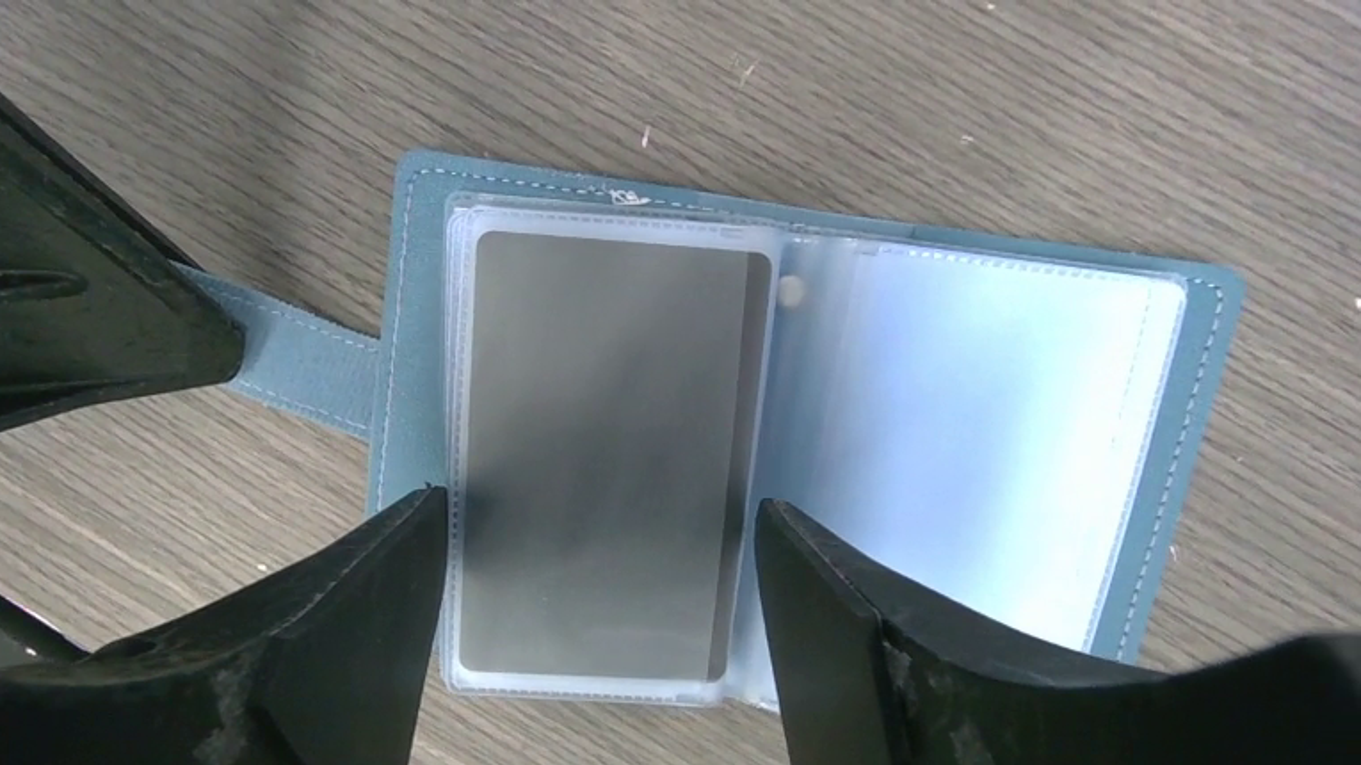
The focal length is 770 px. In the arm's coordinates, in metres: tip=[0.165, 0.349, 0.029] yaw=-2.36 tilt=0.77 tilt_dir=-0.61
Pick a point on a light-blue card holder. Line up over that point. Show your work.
Light-blue card holder: at (954, 392)
Spot straight below the gripper: (595, 516)
Error right in the image ≈ 0.068 m
Error up in the image ≈ 0.025 m
Image right, in the arm's axes = (cos(yaw), sin(yaw)) = (cos(-2.36), sin(-2.36)) = (-0.710, -0.704)
Image up, in the arm's axes = (-sin(yaw), cos(yaw)) = (0.704, -0.710)
Move = error right * image right + error up * image up = 0.068 * (-0.710, -0.704) + 0.025 * (0.704, -0.710) = (-0.031, -0.066) m
New position = tip + move = (0.165, 0.349) + (-0.031, -0.066) = (0.134, 0.283) m
Length of the move = sqrt((-0.031)^2 + (-0.066)^2) = 0.073 m
Lined up before the move (within 0.02 m)? 0.073 >= 0.02, so no
